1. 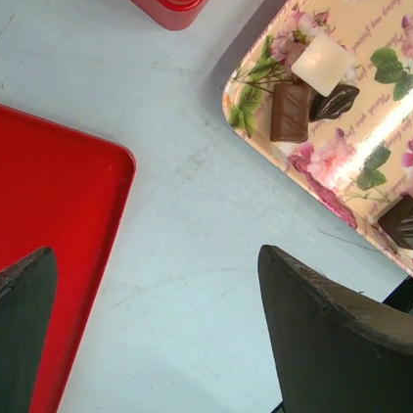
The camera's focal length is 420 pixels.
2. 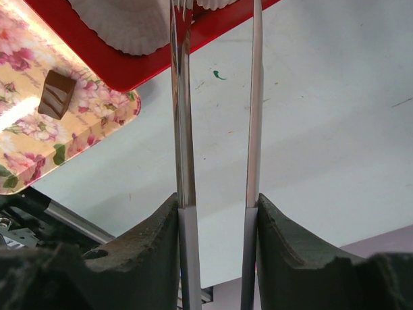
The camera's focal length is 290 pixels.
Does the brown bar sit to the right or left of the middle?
left
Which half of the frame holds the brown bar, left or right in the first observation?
right
